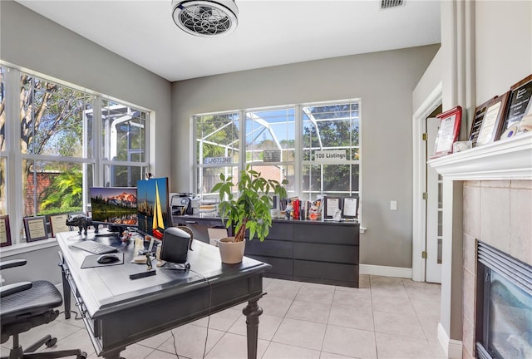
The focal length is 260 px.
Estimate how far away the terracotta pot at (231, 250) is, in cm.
156.9
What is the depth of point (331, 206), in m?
3.48
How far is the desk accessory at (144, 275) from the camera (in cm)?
136.5
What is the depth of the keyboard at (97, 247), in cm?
192.8
